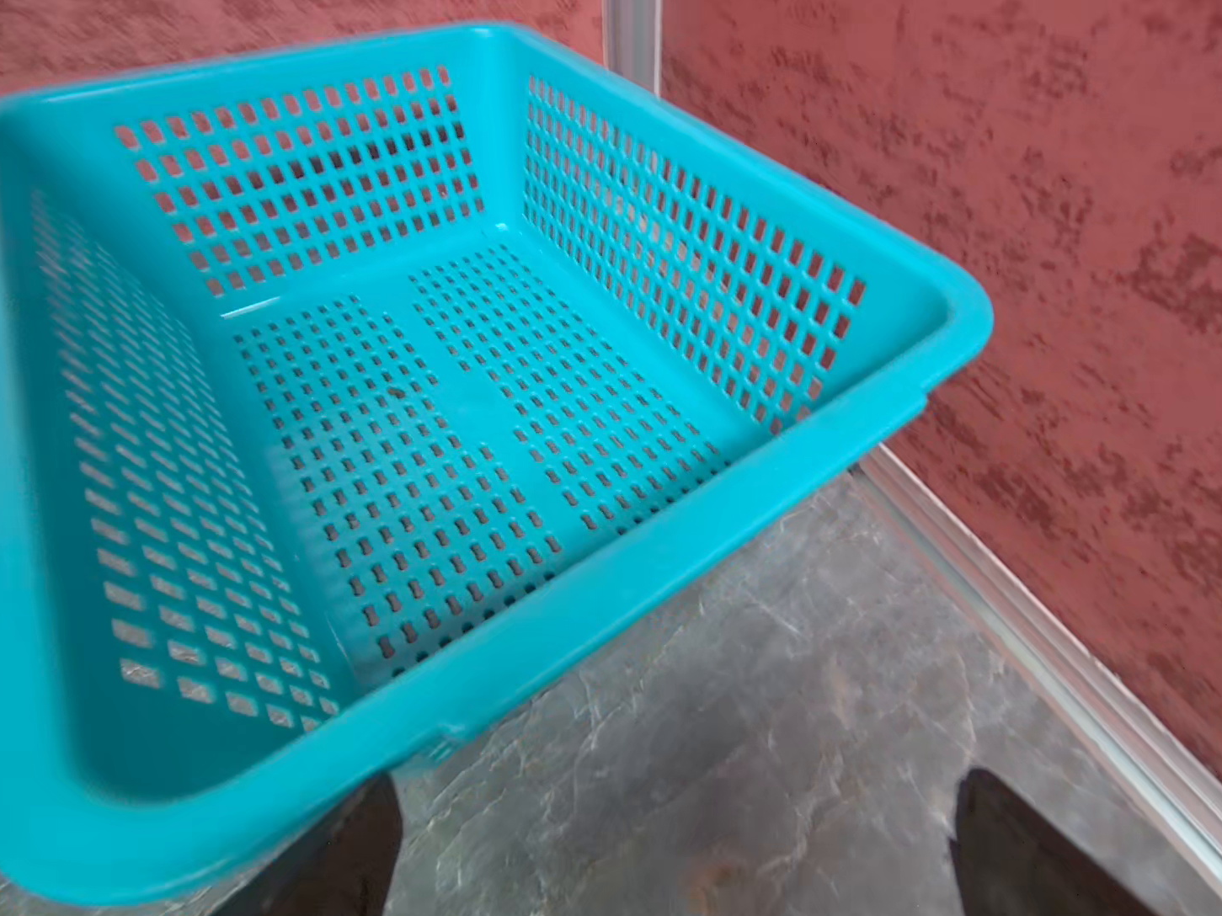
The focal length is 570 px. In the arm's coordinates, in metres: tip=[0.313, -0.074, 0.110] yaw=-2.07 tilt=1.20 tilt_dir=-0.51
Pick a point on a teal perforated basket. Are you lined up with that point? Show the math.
Teal perforated basket: at (416, 345)
Spot straight below the gripper: (656, 909)
Offset right in the picture: about -0.132 m
Offset up in the picture: about 0.238 m
Picture right, in the arm's axes = (cos(yaw), sin(yaw)) = (cos(-2.07), sin(-2.07)) = (-0.479, -0.878)
Picture up, in the arm's axes = (-sin(yaw), cos(yaw)) = (0.878, -0.479)
Move = offset right * picture right + offset up * picture up = -0.132 * (-0.479, -0.878) + 0.238 * (0.878, -0.479) = (0.272, 0.002) m
New position = tip + move = (0.313, -0.074) + (0.272, 0.002) = (0.585, -0.072) m
Length of the move = sqrt(0.272^2 + 0.002^2) = 0.272 m
Lined up (within 0.02 m)? 0.272 >= 0.02, so no
